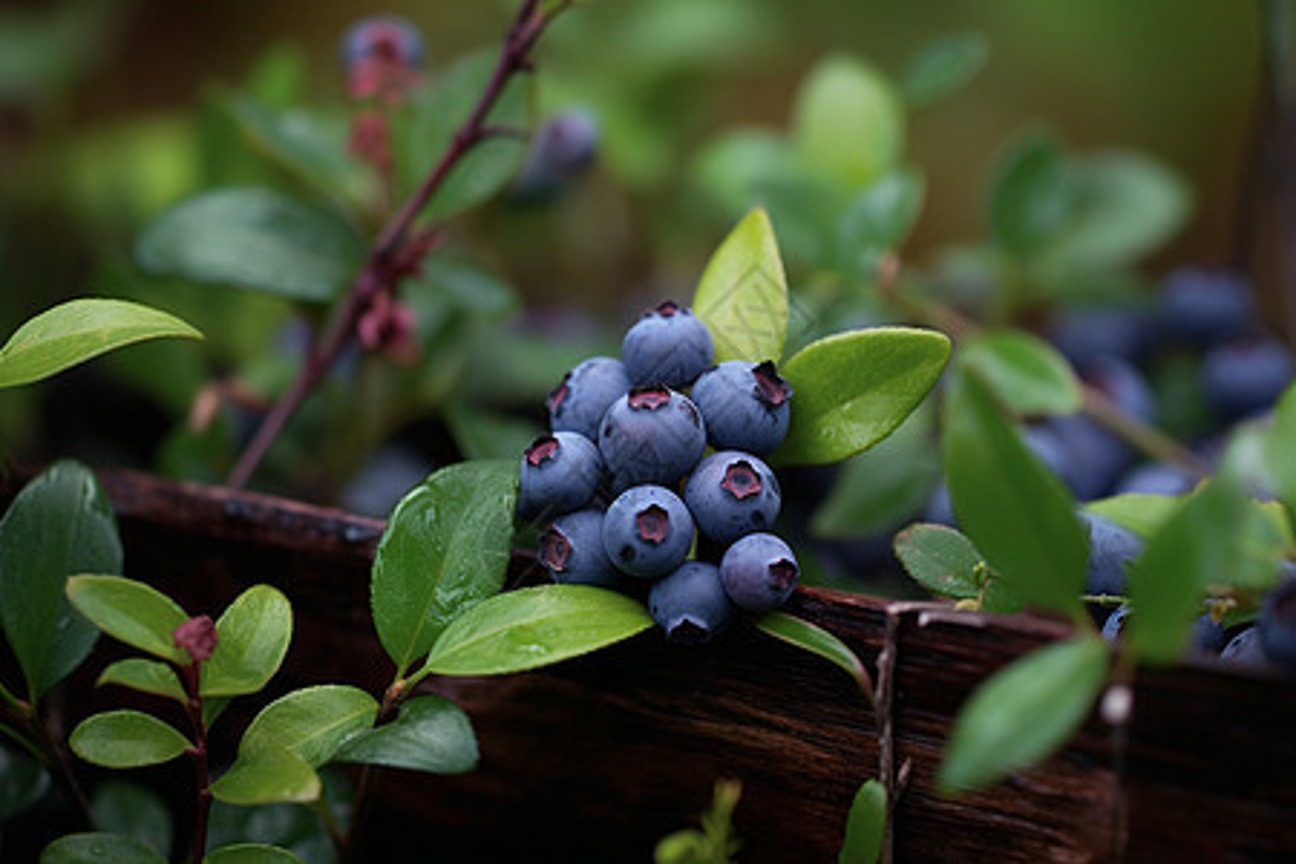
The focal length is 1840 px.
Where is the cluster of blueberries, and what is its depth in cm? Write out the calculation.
Pixel: (666, 479)
Opposite edges: (632, 326), (701, 640)
Apparent size = √((701 - 632)² + (640 - 326)²) = 321 px
Real size ≈ 3.9 cm
Depth = focal length · real size / apparent size = 1840 · 3.9 / 321 = 22.4 cm
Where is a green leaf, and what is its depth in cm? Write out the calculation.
Pixel: (1012, 502)
Opposite edges: (948, 381), (1078, 620)
Apparent size = √((1078 - 948)² + (620 - 381)²) = 272 px
Real size ≈ 2.9 cm
Depth = focal length · real size / apparent size = 1840 · 2.9 / 272 = 19.6 cm
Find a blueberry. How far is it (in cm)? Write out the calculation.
Pixel: (652, 439)
Opposite edges: (609, 465), (695, 410)
Apparent size = √((695 - 609)² + (465 - 410)²) = 102 px
Real size ≈ 1.2 cm
Depth = focal length · real size / apparent size = 1840 · 1.2 / 102 = 21.6 cm
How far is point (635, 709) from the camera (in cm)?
23.4
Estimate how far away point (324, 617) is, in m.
0.249
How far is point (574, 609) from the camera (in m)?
0.218
